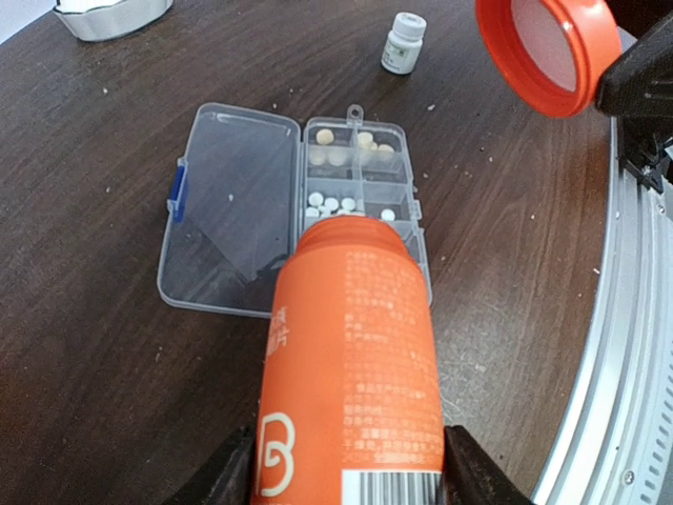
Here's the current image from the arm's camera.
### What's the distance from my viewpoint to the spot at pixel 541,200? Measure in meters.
0.242 m.

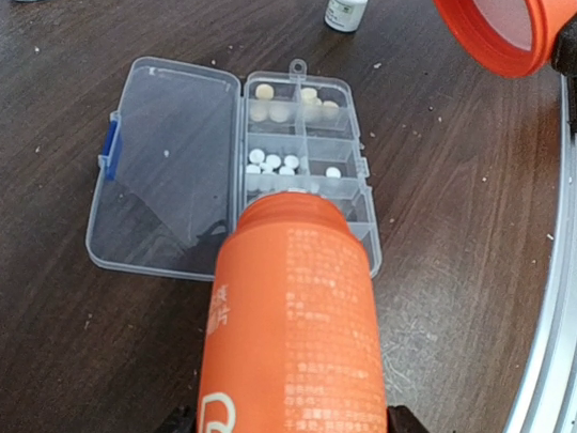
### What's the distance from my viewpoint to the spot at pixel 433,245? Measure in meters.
0.193 m.

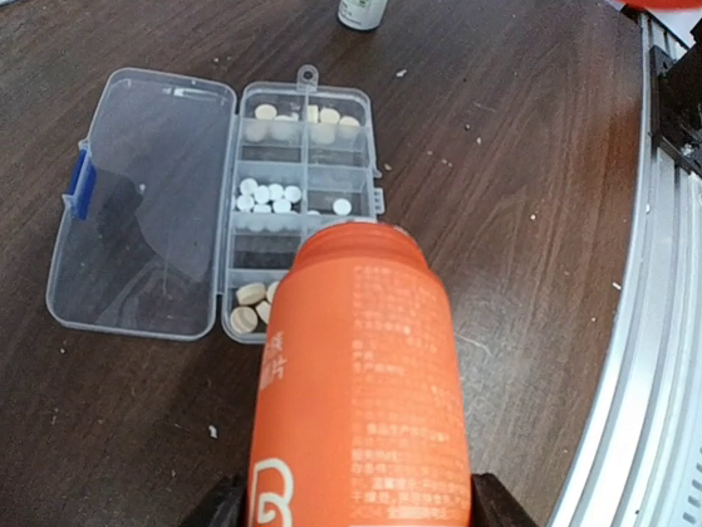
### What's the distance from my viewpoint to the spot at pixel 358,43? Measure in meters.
0.249 m.

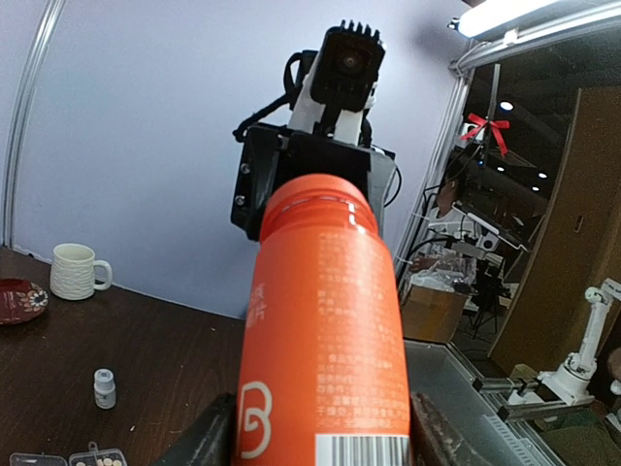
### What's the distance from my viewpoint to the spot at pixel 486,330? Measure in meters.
3.326 m.

